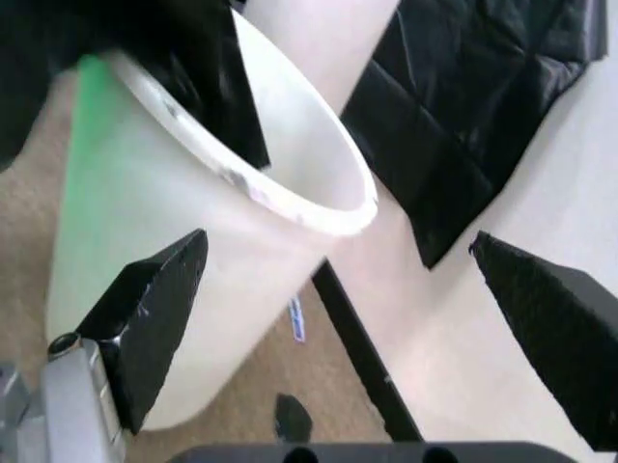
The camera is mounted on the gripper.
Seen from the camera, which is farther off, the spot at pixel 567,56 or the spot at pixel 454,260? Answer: the spot at pixel 454,260
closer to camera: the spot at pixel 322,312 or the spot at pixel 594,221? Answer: the spot at pixel 594,221
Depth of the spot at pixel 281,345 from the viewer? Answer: 50.7 cm
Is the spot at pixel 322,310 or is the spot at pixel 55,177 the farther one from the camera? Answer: the spot at pixel 322,310
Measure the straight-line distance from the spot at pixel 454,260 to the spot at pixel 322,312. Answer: 25.2 cm
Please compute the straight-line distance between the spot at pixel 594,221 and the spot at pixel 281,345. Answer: 43.7 cm
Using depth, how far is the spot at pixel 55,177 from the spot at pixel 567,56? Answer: 66.4 cm
